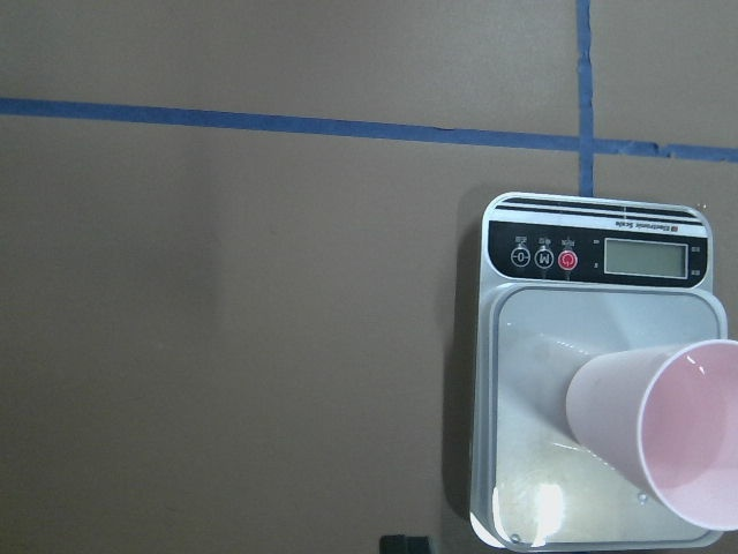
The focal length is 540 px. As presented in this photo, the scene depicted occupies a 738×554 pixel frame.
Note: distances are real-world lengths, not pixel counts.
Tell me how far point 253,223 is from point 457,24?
184 millimetres

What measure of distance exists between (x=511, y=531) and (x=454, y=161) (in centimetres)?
21.9

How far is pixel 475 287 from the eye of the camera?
0.336 metres

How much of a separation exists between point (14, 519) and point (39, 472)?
0.094 ft

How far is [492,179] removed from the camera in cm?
34.2

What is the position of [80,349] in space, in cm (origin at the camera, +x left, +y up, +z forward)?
(16.6, -4.0, 30.8)

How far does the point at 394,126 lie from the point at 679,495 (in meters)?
0.251

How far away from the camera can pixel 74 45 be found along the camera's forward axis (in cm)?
32.0

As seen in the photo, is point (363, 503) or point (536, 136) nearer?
point (363, 503)

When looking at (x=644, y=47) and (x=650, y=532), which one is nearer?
(x=650, y=532)

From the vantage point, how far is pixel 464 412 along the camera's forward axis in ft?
1.081

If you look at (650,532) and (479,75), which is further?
(479,75)

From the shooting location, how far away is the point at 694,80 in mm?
362

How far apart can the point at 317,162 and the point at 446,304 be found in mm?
119

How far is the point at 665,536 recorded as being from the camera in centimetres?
30.2

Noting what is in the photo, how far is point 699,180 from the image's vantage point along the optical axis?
1.173 ft

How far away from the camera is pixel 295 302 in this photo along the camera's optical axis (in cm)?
32.3

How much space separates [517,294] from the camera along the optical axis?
11.90 inches

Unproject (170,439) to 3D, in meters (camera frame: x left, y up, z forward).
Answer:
(0.115, -0.092, 0.310)

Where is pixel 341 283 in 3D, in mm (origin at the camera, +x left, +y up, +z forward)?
(17, -2, 327)
